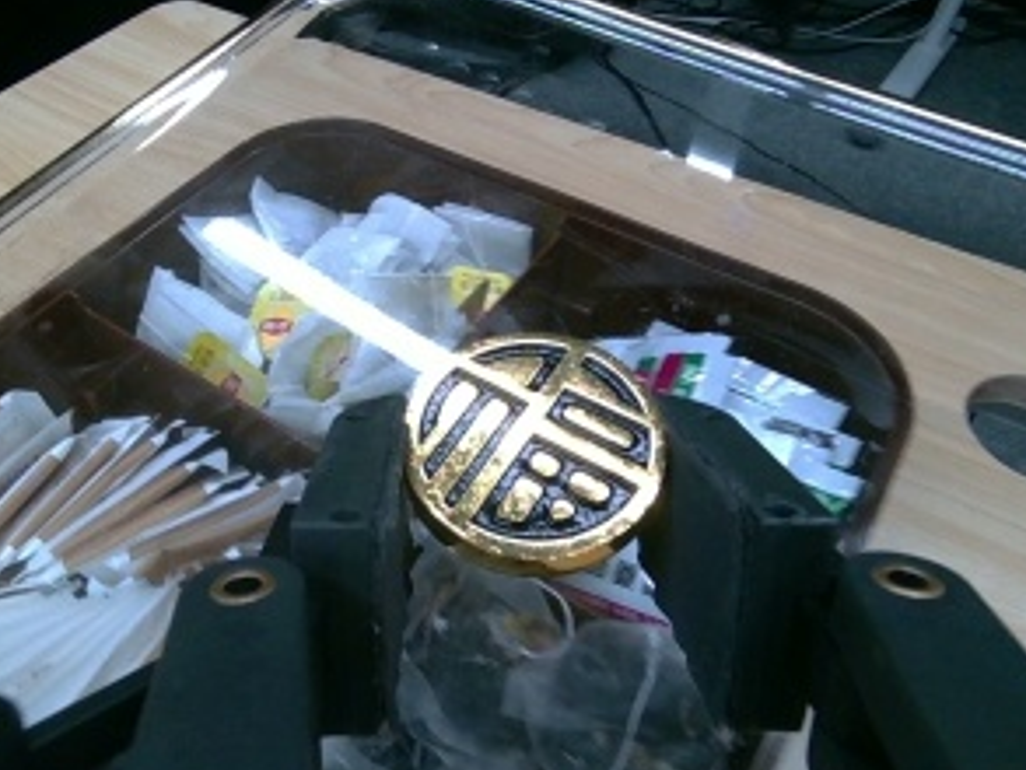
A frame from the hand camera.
- Determine the physical width of the round black-and-gold knob.
A. 1.5 cm
B. 2.9 cm
- B.
- So how far away from us is the round black-and-gold knob in this picture?
A. 2.2 cm
B. 4.5 cm
C. 9.3 cm
- C.
